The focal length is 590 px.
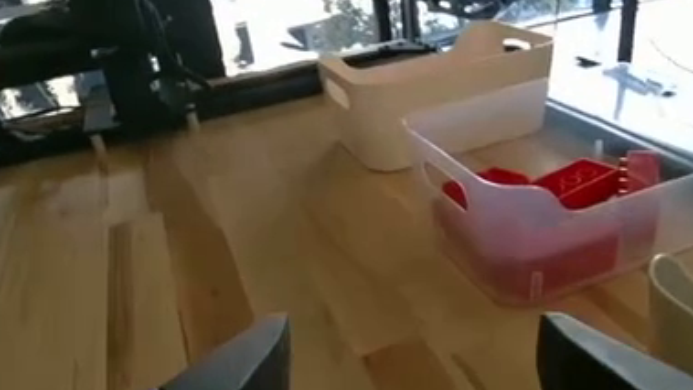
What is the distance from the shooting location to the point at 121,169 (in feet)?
1.995

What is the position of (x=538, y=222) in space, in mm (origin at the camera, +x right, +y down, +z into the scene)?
(99, 14, 303)

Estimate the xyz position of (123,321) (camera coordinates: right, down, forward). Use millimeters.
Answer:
(-140, 80, 373)

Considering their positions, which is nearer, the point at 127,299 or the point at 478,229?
the point at 478,229

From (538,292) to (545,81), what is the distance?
0.267 metres

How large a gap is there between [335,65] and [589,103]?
23.6 centimetres

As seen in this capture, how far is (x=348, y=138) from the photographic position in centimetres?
56.2

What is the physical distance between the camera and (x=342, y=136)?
59.0cm

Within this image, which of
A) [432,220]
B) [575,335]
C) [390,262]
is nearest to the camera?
[575,335]

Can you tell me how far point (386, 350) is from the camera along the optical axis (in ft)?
1.045

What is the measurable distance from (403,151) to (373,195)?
2.10 inches

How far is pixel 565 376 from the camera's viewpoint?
0.293 ft

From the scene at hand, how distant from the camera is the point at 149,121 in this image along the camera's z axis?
2.253ft

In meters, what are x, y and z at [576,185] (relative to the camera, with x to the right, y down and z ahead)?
(0.120, -0.005, 0.307)

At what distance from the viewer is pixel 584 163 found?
31.2cm

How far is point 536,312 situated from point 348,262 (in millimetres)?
129

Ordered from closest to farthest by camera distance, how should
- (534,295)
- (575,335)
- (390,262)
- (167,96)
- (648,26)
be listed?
(575,335) → (534,295) → (390,262) → (167,96) → (648,26)

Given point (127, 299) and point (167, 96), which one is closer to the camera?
point (127, 299)

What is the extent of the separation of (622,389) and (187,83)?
706 millimetres

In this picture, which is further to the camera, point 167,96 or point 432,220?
point 167,96

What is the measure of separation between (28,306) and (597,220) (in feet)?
1.205

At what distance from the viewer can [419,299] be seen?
1.166ft

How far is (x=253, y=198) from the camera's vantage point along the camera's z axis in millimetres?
508
